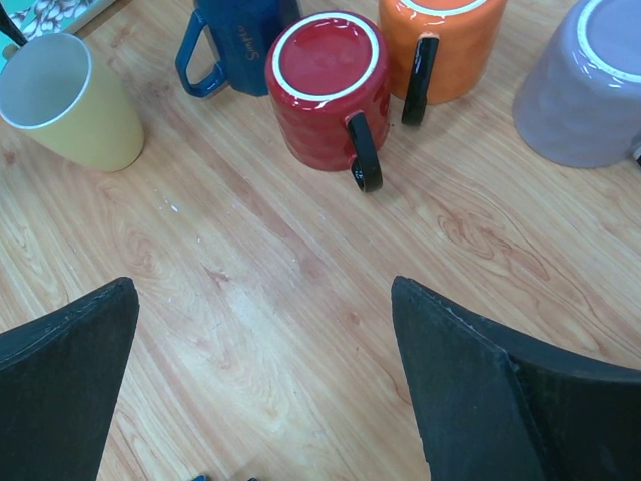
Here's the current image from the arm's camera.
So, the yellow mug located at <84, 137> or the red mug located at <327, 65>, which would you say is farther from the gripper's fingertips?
The yellow mug.
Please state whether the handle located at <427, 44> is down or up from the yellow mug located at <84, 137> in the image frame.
Up.
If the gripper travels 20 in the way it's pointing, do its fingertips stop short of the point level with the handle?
No.
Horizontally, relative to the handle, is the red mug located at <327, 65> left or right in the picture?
Left.
